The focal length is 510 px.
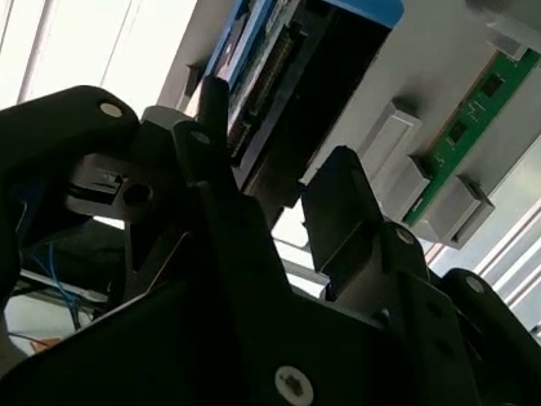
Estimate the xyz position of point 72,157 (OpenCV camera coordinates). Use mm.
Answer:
(-37, -8, 92)

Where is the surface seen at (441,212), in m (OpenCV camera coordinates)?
(0.103, 0.005, 0.316)

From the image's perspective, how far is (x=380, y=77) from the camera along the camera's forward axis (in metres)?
0.273

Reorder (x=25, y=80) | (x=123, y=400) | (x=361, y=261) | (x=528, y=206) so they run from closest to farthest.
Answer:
1. (x=123, y=400)
2. (x=361, y=261)
3. (x=25, y=80)
4. (x=528, y=206)

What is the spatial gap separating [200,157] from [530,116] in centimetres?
25.1

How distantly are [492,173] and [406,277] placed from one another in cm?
23.8

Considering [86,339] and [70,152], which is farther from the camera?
[70,152]

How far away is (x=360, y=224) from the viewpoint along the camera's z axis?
0.420 ft

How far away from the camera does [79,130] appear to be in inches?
3.67

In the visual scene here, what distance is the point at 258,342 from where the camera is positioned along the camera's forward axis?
2.74 inches

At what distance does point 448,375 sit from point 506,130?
0.252 metres

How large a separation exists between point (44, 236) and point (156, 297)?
0.121 feet

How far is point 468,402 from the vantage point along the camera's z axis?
8.0 centimetres

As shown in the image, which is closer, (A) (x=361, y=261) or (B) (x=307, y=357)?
(B) (x=307, y=357)

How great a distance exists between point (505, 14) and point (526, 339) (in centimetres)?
7.5

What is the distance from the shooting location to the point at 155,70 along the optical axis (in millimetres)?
270

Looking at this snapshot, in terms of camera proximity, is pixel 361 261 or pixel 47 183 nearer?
pixel 47 183

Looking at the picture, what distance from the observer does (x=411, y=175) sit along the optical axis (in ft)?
0.968

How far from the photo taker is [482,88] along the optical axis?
272mm

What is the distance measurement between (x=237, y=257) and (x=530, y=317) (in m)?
0.376

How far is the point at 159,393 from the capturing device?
0.216ft

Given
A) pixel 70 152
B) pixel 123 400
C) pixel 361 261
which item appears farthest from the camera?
pixel 361 261

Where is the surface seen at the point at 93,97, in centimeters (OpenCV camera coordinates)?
(-3.8, -2.2, 10.5)
